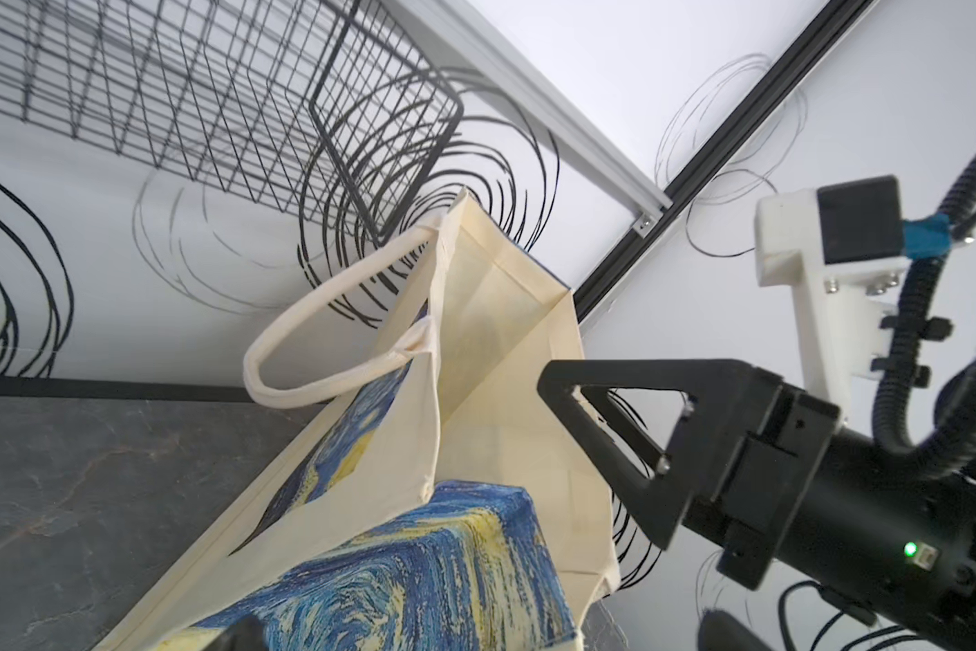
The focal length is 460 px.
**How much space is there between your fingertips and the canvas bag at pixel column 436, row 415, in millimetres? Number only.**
123

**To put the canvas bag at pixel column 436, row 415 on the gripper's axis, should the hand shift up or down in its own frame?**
down

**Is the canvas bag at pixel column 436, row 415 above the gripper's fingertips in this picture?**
yes

